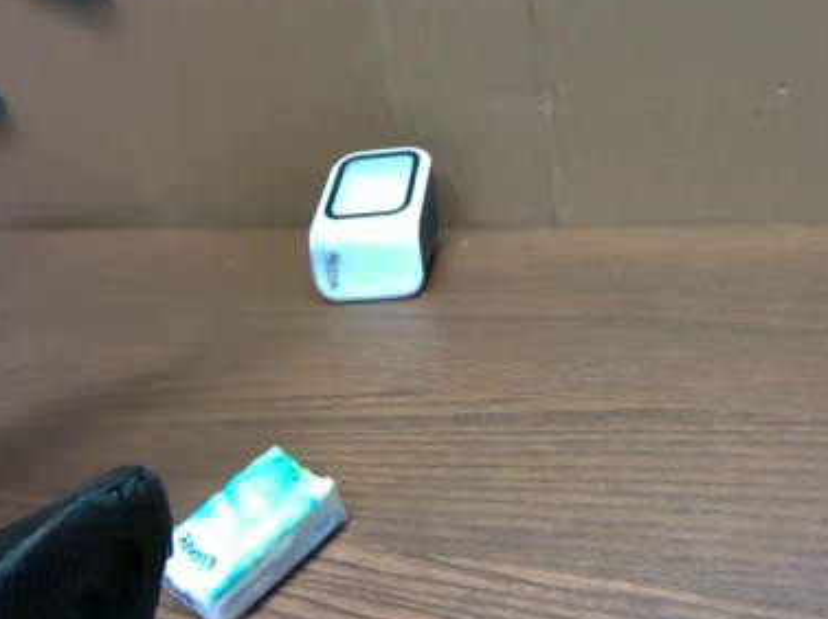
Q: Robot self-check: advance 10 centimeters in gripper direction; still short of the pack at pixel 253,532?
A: yep
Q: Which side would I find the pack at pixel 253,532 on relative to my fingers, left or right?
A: left
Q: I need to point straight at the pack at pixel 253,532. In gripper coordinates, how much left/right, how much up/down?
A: left 11.7 centimeters; down 17.8 centimeters
